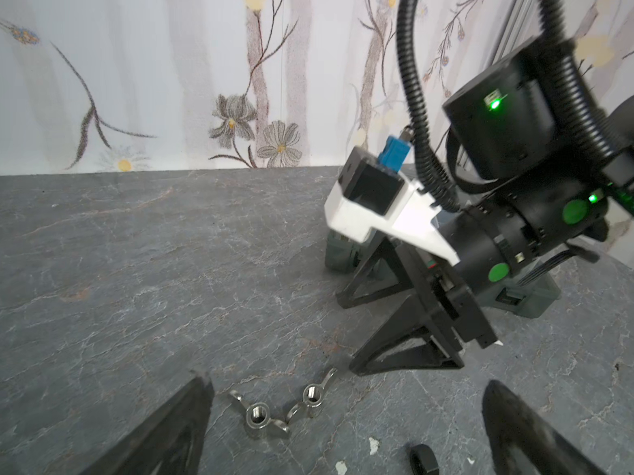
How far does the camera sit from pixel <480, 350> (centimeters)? about 28.3 cm
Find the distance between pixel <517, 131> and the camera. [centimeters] about 14.3 cm
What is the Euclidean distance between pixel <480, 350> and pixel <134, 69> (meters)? about 0.611 m
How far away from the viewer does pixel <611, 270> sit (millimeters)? about 439 mm
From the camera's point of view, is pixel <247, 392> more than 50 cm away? no
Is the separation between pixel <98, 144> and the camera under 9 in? no
